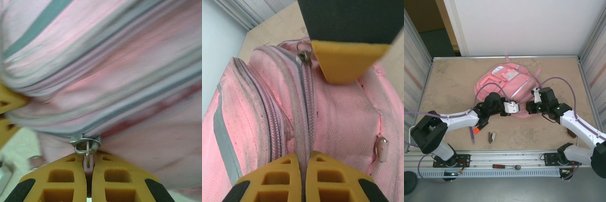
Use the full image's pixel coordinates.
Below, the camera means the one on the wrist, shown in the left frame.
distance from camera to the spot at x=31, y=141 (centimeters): 27
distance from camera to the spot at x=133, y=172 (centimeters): 7
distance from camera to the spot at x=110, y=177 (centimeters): 7
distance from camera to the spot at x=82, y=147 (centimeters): 9
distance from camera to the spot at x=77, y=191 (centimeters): 6
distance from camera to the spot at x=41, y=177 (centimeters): 6
